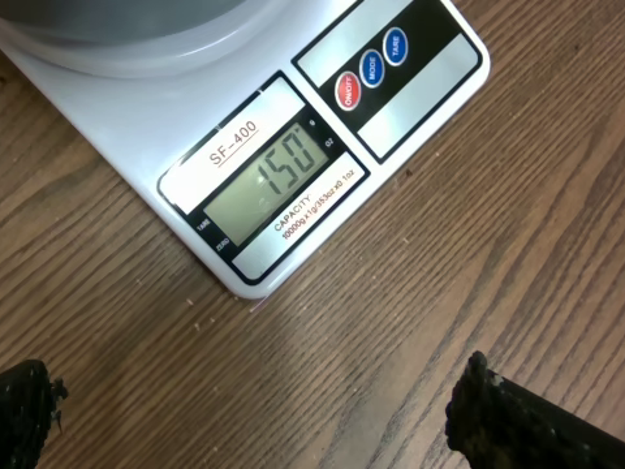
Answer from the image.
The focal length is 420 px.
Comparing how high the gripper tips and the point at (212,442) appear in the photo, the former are higher.
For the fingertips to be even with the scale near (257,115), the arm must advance 9.9 centimetres.
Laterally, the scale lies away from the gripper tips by 0.1 centimetres left.
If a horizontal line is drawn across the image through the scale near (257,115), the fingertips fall below it.
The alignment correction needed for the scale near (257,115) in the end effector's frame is 0.1 centimetres left and 4.2 centimetres up.
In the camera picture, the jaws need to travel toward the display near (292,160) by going up.
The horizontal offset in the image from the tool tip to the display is 1.3 centimetres right.
